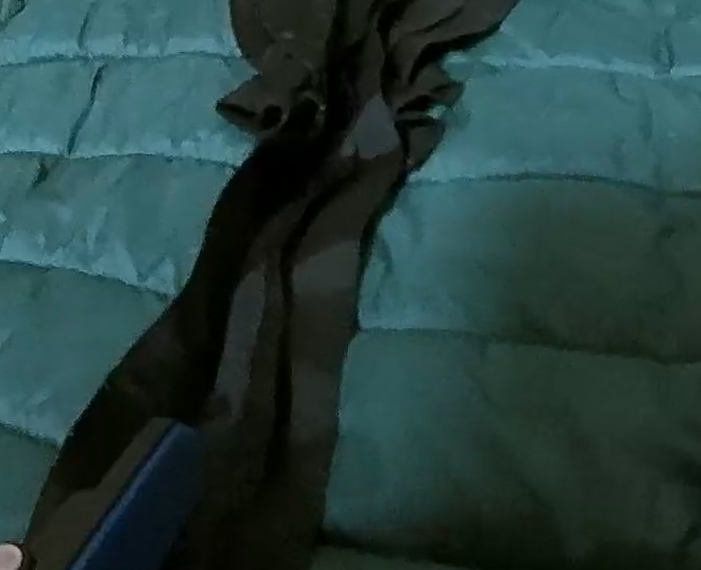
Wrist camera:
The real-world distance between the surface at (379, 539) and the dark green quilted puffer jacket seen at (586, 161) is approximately 10.4 centimeters.
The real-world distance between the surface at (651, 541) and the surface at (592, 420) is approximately 2.6 centimeters.
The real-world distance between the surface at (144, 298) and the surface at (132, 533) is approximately 8.0 centimeters.
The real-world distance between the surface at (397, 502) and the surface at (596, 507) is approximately 3.7 centimeters.
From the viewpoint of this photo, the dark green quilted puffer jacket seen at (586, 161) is 15.2 centimeters away.
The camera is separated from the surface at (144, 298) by 15.9 centimeters.
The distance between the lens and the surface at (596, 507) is 10.3 centimeters.
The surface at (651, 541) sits 9.6 centimeters from the camera.
